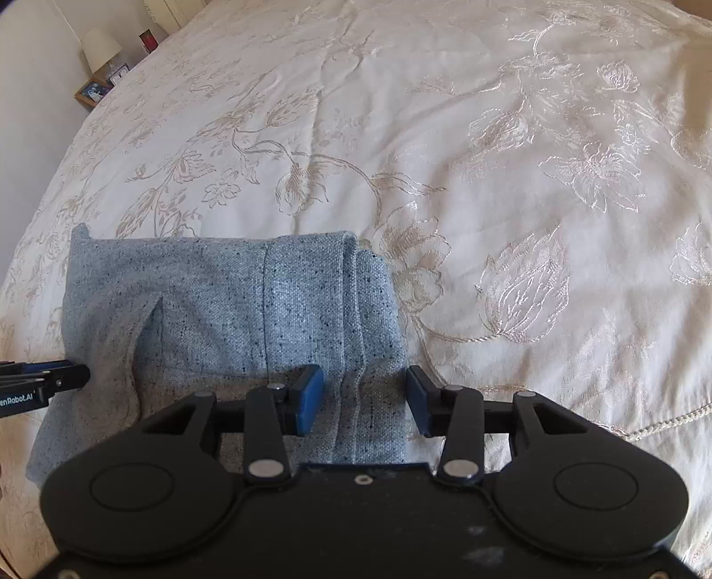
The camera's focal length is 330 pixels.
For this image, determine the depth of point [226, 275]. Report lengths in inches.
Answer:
About 5.8 in.
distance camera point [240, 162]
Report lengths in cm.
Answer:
About 25.0 cm.
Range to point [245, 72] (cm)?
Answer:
About 36.9 cm.
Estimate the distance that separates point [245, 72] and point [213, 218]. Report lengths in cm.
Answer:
About 29.6 cm.
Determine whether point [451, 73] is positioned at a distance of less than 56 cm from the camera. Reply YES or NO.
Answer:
YES.
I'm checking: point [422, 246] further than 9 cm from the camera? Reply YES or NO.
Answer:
YES.
